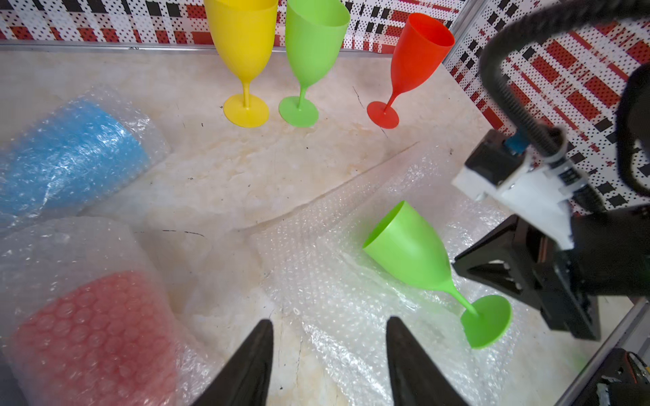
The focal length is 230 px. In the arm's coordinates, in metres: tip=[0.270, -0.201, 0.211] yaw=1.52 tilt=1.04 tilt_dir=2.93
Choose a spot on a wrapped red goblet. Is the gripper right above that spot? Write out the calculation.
Wrapped red goblet: at (95, 334)
Spot straight below the gripper: (281, 343)
Error right in the image ≈ -0.137 m
Error up in the image ≈ 0.002 m
Image right, in the arm's axes = (cos(yaw), sin(yaw)) = (cos(1.52), sin(1.52)) = (0.051, 0.999)
Image up, in the arm's axes = (-sin(yaw), cos(yaw)) = (-0.999, 0.051)
Move = error right * image right + error up * image up = -0.137 * (0.051, 0.999) + 0.002 * (-0.999, 0.051) = (-0.009, -0.137) m
Goal = tip + move = (0.270, -0.201) + (-0.009, -0.137) = (0.261, -0.338) m
Distance to move = sqrt((-0.009)^2 + (-0.137)^2) = 0.137 m
Lined up (within 0.02 m)? 0.137 >= 0.02, so no
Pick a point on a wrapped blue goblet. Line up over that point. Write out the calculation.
Wrapped blue goblet: at (70, 154)
Spot straight below the gripper: (281, 343)
Error right in the image ≈ -0.224 m
Error up in the image ≈ 0.143 m
Image right, in the arm's axes = (cos(yaw), sin(yaw)) = (cos(1.52), sin(1.52)) = (0.051, 0.999)
Image up, in the arm's axes = (-sin(yaw), cos(yaw)) = (-0.999, 0.051)
Move = error right * image right + error up * image up = -0.224 * (0.051, 0.999) + 0.143 * (-0.999, 0.051) = (-0.154, -0.216) m
Goal = tip + move = (0.270, -0.201) + (-0.154, -0.216) = (0.116, -0.417) m
Distance to move = sqrt((-0.154)^2 + (-0.216)^2) = 0.265 m
Lined up before moving (within 0.02 m)? 0.265 >= 0.02, so no
